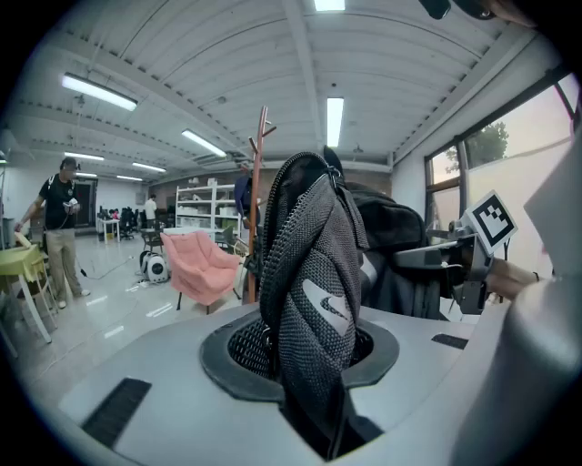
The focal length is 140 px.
how far away is the spot at [250, 146] from the camera in this shot Answer: 3.13 m
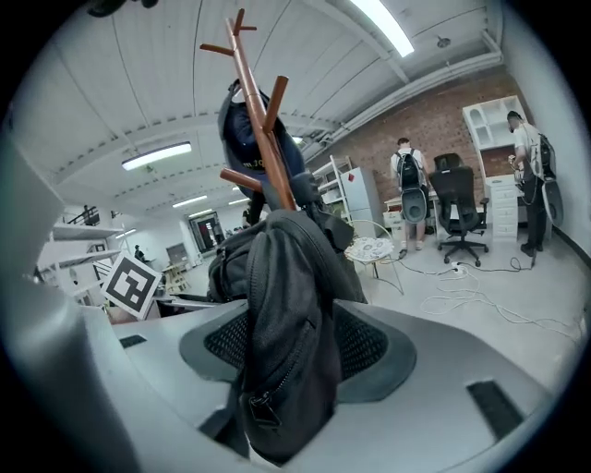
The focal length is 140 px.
how far away is the spot at [381, 142] from the camera in this shot Answer: 2.31 m
